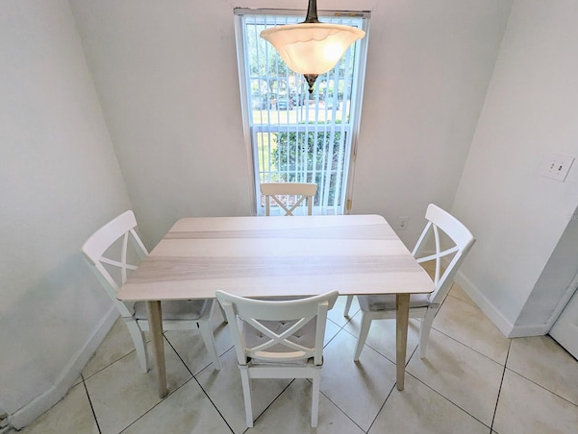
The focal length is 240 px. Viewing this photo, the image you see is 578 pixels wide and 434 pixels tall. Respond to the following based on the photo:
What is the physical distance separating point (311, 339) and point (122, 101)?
1827 mm

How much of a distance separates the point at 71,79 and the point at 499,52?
263 cm

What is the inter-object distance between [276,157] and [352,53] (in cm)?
84

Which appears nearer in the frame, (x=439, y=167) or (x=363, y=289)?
(x=363, y=289)

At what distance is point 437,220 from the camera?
51.2 inches

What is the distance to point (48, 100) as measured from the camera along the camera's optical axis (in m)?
1.26

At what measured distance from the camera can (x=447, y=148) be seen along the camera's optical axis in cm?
180

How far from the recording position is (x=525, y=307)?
1.40 meters

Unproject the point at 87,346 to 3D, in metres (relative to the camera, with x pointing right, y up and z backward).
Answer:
(-1.17, -0.75, -1.43)

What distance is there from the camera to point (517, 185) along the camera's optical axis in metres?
1.42

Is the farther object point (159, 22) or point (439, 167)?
point (439, 167)

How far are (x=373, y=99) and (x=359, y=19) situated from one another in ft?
1.52

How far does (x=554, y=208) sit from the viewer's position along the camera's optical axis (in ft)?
3.99

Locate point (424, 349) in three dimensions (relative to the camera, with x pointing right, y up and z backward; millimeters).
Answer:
(777, -756, -1340)

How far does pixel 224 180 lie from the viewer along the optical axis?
6.10ft

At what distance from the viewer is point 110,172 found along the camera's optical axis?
169cm

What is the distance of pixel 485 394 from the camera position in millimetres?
1210

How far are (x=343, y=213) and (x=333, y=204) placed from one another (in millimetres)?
123

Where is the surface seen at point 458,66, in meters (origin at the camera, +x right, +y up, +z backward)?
(1.13, 1.00, -1.56)

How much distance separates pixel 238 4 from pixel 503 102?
175 centimetres

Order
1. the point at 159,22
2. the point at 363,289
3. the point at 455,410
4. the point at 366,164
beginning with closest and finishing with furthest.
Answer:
1. the point at 363,289
2. the point at 455,410
3. the point at 159,22
4. the point at 366,164

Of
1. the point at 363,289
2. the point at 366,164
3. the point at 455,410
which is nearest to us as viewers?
the point at 363,289

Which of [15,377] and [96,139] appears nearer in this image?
[15,377]
